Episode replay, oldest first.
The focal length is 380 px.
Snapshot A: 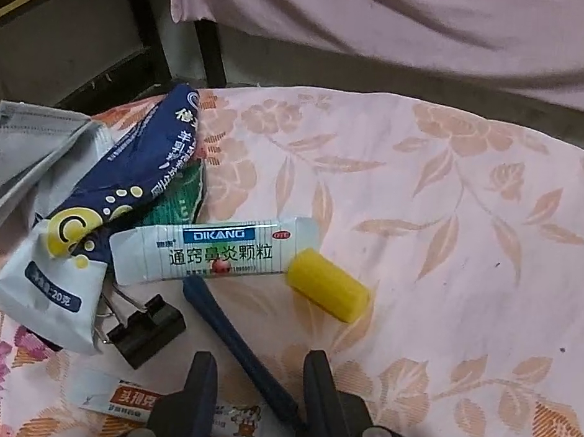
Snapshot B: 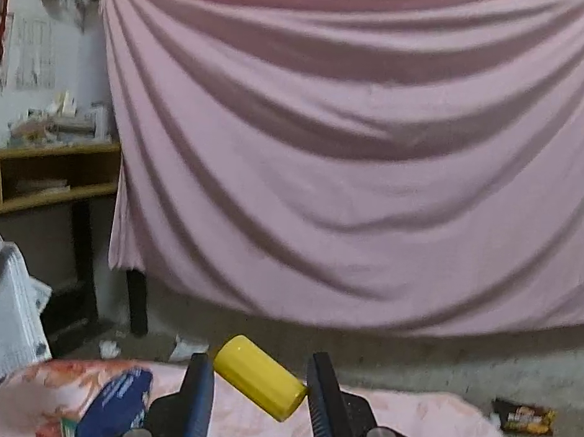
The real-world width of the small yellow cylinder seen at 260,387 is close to 15 mm.
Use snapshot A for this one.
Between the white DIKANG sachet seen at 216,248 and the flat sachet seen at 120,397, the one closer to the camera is the flat sachet.
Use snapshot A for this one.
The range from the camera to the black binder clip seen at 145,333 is 122 mm.
